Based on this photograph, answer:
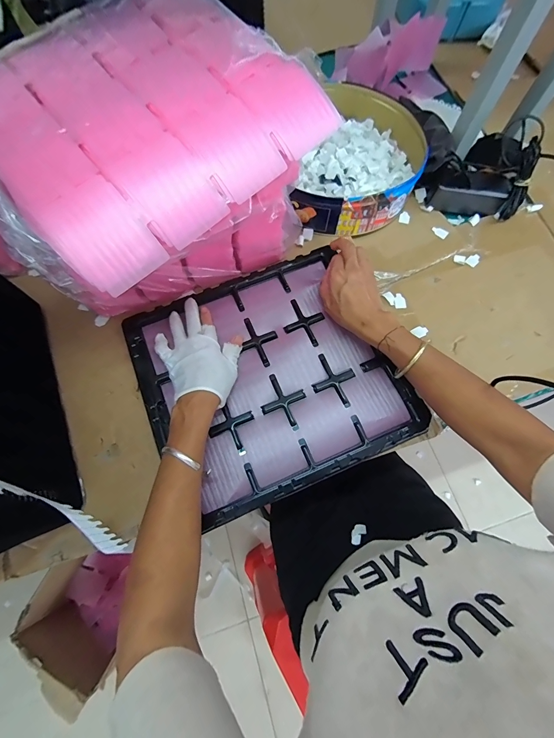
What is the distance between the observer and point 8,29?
0.602 metres

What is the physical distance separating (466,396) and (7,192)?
541 millimetres

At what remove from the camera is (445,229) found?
57.3cm

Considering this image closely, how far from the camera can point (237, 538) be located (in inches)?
41.93

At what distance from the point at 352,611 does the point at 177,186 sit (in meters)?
0.427

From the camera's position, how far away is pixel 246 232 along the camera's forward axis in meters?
0.469

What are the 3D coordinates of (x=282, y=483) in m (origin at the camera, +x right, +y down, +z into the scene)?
(0.008, 0.153, 0.423)

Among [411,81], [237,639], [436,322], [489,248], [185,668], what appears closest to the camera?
[185,668]

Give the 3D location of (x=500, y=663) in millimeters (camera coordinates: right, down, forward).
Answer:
(130, 172, 185)

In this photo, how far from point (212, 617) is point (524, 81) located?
1.592 m

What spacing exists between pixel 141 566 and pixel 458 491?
1126mm

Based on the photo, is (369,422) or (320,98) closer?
(320,98)

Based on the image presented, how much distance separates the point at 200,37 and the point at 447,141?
411mm

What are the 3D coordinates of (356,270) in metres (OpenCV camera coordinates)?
(0.116, -0.142, 0.460)

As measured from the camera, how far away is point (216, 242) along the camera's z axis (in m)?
0.466

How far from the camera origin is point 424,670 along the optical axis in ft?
0.642

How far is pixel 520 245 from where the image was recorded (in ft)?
1.865

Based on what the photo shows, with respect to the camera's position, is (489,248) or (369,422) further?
(489,248)

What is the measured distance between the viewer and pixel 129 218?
31.7 centimetres

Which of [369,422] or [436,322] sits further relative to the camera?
[436,322]

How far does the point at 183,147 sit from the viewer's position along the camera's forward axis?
32.5 cm

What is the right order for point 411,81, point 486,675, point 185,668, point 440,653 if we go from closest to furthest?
point 486,675
point 440,653
point 185,668
point 411,81

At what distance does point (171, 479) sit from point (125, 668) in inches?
6.18
